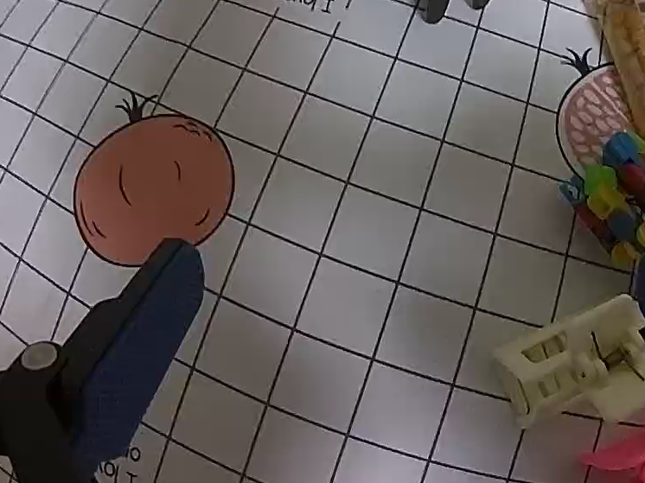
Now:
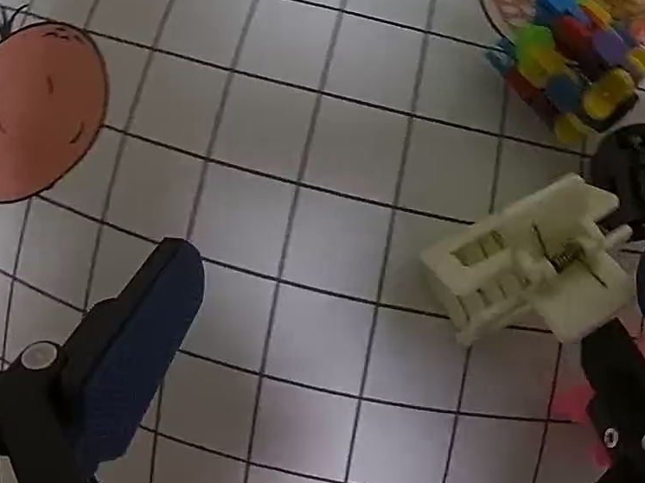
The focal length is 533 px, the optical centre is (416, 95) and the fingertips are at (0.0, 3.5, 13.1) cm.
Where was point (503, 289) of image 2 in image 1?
[559, 383]
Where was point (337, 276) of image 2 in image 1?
[421, 361]
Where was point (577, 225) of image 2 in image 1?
[625, 333]
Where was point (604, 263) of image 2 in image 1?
[644, 363]
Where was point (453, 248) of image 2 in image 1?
[523, 348]
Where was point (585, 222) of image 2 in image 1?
[631, 331]
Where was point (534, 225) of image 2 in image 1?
[592, 333]
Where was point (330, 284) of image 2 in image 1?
[415, 366]
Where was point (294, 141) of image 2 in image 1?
[396, 247]
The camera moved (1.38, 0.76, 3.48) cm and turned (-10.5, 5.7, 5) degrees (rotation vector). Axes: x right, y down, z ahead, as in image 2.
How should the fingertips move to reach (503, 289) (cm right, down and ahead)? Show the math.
Same point in image 1: (559, 383)
Lens distortion: too large to triangulate
Depth by eye: about 11.8 cm
Right of the camera: about 2.0 cm
Down from the camera: about 4.6 cm
From the fingertips = (right, down, depth) - fingertips = (2.0, 4.6, 11.8) - (0.0, 3.5, 13.1) = (2.0, 1.1, -1.3) cm
Would closing now pinch that exact spot? maybe
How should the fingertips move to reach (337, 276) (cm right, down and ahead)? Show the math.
Same point in image 1: (421, 361)
Lens distortion: too large to triangulate
Depth by eye: about 14.5 cm
Right of the camera: about -2.3 cm
Down from the camera: about 5.2 cm
From the fingertips = (right, down, depth) - fingertips = (-2.3, 5.2, 14.5) - (0.0, 3.5, 13.1) = (-2.3, 1.7, 1.4) cm
Would closing now pinch that exact spot? no
